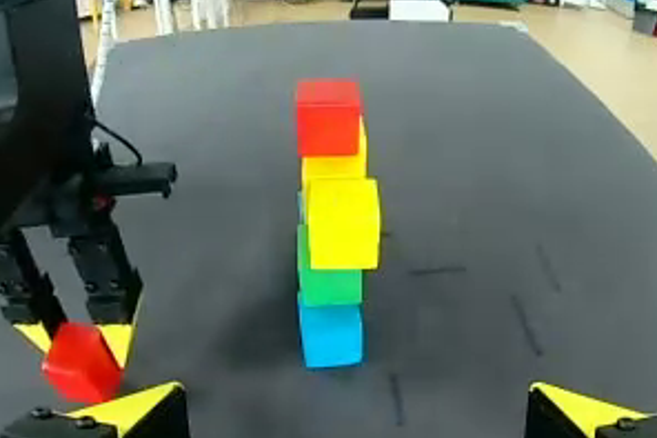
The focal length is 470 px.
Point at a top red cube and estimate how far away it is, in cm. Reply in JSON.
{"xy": [327, 118], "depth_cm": 21.7}
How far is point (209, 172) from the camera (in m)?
0.374
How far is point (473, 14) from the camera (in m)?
3.388
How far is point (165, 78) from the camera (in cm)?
52.8
